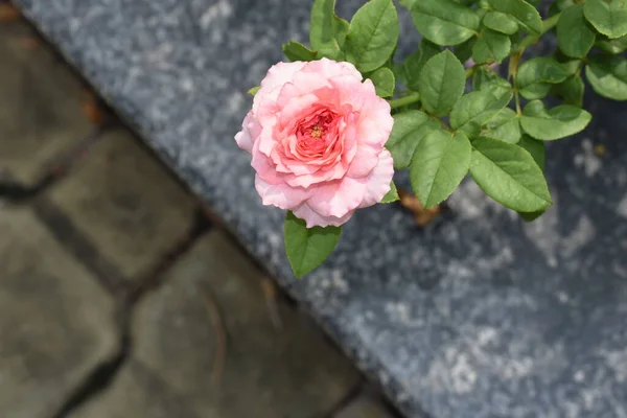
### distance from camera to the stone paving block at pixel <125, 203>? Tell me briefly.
Estimated at 95.2 cm.

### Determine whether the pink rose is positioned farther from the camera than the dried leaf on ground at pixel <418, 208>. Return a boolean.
false

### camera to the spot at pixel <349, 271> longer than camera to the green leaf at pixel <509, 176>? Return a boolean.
true

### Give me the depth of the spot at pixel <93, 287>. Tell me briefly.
94.2 cm.

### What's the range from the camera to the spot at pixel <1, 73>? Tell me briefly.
97.0 cm.

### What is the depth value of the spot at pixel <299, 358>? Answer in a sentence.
Its depth is about 92.2 cm.

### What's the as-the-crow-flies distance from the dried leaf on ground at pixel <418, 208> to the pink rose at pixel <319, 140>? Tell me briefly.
Just about 22.9 cm.

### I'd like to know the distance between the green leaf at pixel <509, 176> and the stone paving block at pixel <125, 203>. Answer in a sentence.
I get 48.3 cm.

